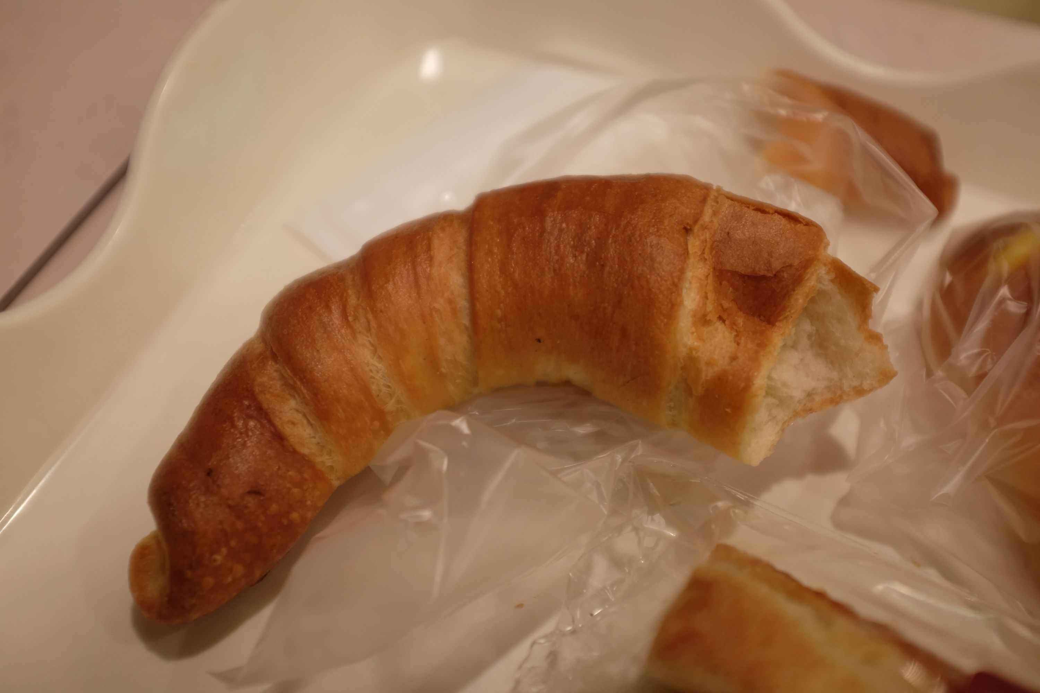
For this image, determine the depth of the bitten croissant at <489, 326>. No need to be exact. Don't use digits. Answer: Six inches
